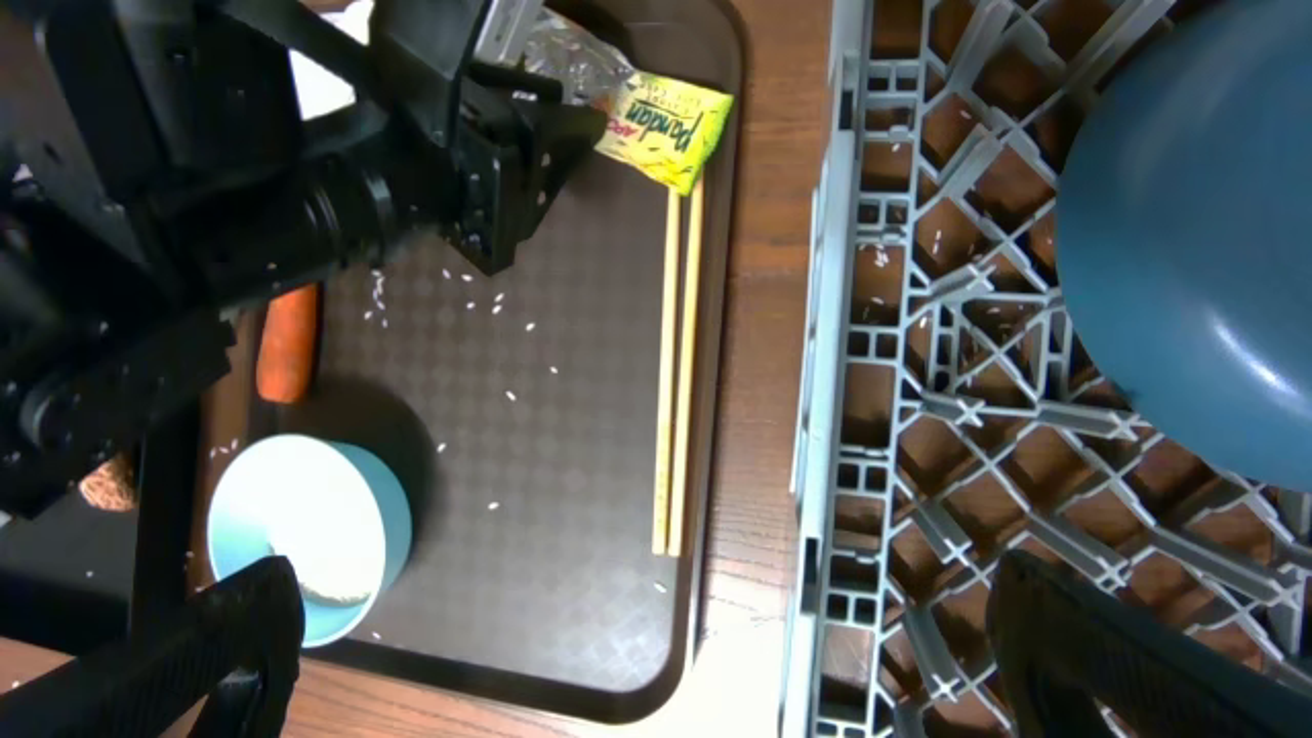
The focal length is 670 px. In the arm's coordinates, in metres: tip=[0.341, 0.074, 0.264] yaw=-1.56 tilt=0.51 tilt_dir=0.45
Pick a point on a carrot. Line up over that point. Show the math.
Carrot: pixel (283, 367)
Going straight down, the gripper lands at: (768, 445)
Error right in the image ~ -0.288 m
Error up in the image ~ 0.042 m
Image right, in the arm's axes = (cos(yaw), sin(yaw)) = (cos(-1.56), sin(-1.56)) = (0.011, -1.000)
Image up, in the arm's axes = (-sin(yaw), cos(yaw)) = (1.000, 0.011)
Move = error right * image right + error up * image up = -0.288 * (0.011, -1.000) + 0.042 * (1.000, 0.011) = (0.039, 0.288) m
New position = tip + move = (0.341, 0.074) + (0.039, 0.288) = (0.380, 0.362) m
Length of the move = sqrt(0.039**2 + 0.288**2) = 0.291 m
Already lined up (within 0.02 m)? 0.291 >= 0.02, so no
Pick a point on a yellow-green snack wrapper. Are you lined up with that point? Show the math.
Yellow-green snack wrapper: pixel (667, 113)
Going straight down, the gripper lands at: (768, 445)
Error right in the image ~ -0.052 m
Error up in the image ~ 0.180 m
Image right, in the arm's axes = (cos(yaw), sin(yaw)) = (cos(-1.56), sin(-1.56)) = (0.011, -1.000)
Image up, in the arm's axes = (-sin(yaw), cos(yaw)) = (1.000, 0.011)
Move = error right * image right + error up * image up = -0.052 * (0.011, -1.000) + 0.180 * (1.000, 0.011) = (0.179, 0.054) m
New position = tip + move = (0.341, 0.074) + (0.179, 0.054) = (0.520, 0.128) m
Length of the move = sqrt(0.179**2 + 0.054**2) = 0.187 m
Lined up (within 0.02 m)? 0.187 >= 0.02, so no
